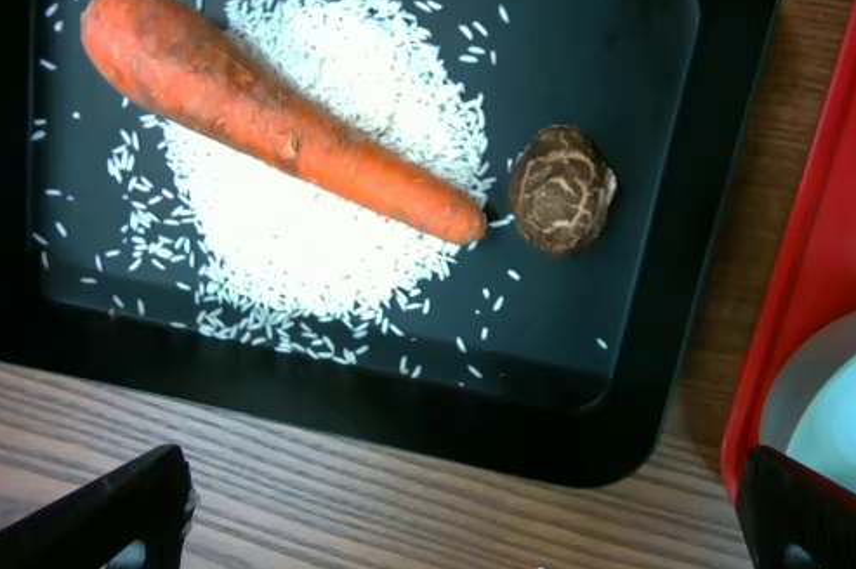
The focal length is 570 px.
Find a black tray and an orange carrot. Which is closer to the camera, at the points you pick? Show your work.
Black tray: pixel (632, 42), depth ≈ 19.7 cm
Orange carrot: pixel (162, 54), depth ≈ 17.5 cm
Compare the depths: 17.5 < 19.7
Answer: orange carrot
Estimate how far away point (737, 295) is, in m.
0.213
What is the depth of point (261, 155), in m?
0.189
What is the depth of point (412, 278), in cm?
22.0
